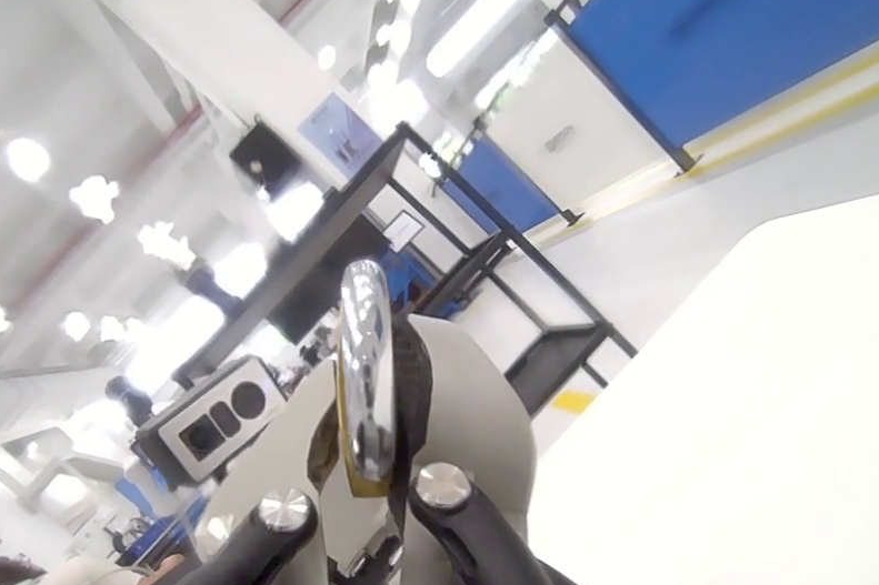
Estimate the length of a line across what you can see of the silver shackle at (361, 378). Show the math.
Physical span ≈ 1.1 cm
Opposite edges: (335, 379), (392, 377)
Span in the image = √((392 − 335)² + (379 − 377)²) = 57 px
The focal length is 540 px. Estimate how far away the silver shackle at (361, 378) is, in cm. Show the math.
Distance from the camera = focal length × physical span / span in the image = 540 × 1.1 / 57 = 10.4 cm
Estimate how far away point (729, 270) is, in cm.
58.9
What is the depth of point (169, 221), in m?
5.198
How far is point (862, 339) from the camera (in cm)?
36.4
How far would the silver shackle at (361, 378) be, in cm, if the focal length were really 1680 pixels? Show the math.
Distance from the camera = focal length × physical span / span in the image = 1680 × 1.1 / 57 = 32.4 cm
